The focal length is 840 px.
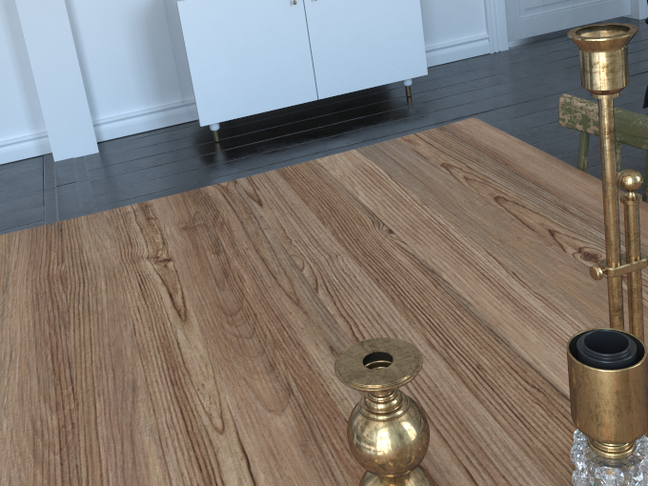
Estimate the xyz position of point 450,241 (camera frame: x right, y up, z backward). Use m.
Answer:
(0.18, 0.00, -1.24)

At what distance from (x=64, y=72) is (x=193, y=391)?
3.38 meters

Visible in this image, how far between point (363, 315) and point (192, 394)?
24 centimetres

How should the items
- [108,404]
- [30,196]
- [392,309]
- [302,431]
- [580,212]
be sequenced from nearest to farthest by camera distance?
[302,431] < [108,404] < [392,309] < [580,212] < [30,196]

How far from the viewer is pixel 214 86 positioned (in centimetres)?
392

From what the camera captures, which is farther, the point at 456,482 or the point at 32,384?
the point at 32,384

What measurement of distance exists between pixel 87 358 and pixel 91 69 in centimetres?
345

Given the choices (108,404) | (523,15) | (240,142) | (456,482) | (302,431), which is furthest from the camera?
(523,15)

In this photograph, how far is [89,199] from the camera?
3632mm

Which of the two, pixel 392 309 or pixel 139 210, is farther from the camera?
pixel 139 210

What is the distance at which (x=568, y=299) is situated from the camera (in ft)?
3.47

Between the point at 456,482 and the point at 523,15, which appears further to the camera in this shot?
the point at 523,15

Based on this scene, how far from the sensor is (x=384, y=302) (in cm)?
111

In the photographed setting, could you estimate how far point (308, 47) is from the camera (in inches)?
157

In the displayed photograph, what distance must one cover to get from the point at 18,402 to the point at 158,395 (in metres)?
0.17

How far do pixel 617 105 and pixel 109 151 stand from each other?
8.07 ft

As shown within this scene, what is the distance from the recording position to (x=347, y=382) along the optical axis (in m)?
0.55

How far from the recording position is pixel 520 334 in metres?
1.01

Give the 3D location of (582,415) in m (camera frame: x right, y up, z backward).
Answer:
(0.13, -0.08, -0.44)

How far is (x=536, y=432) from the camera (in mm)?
858

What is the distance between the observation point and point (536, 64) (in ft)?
15.0

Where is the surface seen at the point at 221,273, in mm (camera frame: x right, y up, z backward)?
(-150, -43, -1249)

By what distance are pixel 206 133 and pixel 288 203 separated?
291 cm
